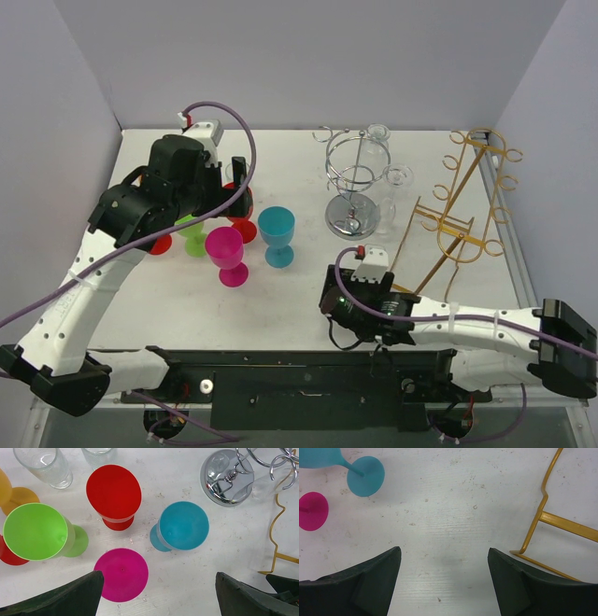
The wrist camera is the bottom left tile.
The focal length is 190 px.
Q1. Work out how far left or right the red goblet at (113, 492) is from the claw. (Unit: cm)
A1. left by 7.8 cm

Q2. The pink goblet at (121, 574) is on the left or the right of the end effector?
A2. left

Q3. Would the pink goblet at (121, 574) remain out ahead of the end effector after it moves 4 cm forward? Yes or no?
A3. yes

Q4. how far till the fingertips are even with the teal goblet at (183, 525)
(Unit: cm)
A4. 20.4 cm

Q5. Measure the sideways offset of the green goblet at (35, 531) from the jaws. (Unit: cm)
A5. left by 18.9 cm

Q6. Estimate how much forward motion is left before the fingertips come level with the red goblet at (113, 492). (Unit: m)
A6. 0.181 m

